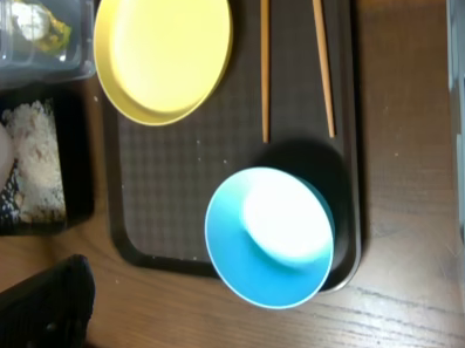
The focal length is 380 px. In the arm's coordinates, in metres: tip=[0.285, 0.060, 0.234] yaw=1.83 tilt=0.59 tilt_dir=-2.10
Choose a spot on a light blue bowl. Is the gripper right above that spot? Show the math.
Light blue bowl: at (269, 223)
Where the gripper would land: (401, 184)
Offset right in the picture ≈ -0.120 m
Offset up in the picture ≈ -0.044 m
Picture right, in the arm's axes = (cos(yaw), sin(yaw)) = (cos(1.83), sin(1.83)) = (-0.256, 0.967)
Picture up, in the arm's axes = (-sin(yaw), cos(yaw)) = (-0.967, -0.256)
Move = offset right × picture right + offset up × picture up = -0.120 × (-0.256, 0.967) + (-0.044) × (-0.967, -0.256) = (0.073, -0.105) m
New position = tip + move = (0.285, 0.060) + (0.073, -0.105) = (0.358, -0.045) m
Distance to move = √(0.073² + (-0.105)²) = 0.128 m
Lined up (within 0.02 m)? 0.128 ≥ 0.02, so no
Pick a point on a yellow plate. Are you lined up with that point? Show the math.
Yellow plate: at (163, 27)
Where the gripper would land: (401, 184)
Offset right in the picture ≈ -0.244 m
Offset up in the picture ≈ 0.156 m
Picture right, in the arm's axes = (cos(yaw), sin(yaw)) = (cos(1.83), sin(1.83)) = (-0.256, 0.967)
Picture up, in the arm's axes = (-sin(yaw), cos(yaw)) = (-0.967, -0.256)
Move = offset right × picture right + offset up × picture up = -0.244 × (-0.256, 0.967) + 0.156 × (-0.967, -0.256) = (-0.088, -0.276) m
New position = tip + move = (0.285, 0.060) + (-0.088, -0.276) = (0.197, -0.216) m
Distance to move = √((-0.088)² + (-0.276)²) = 0.290 m
Lined up (within 0.02 m)? 0.290 ≥ 0.02, so no
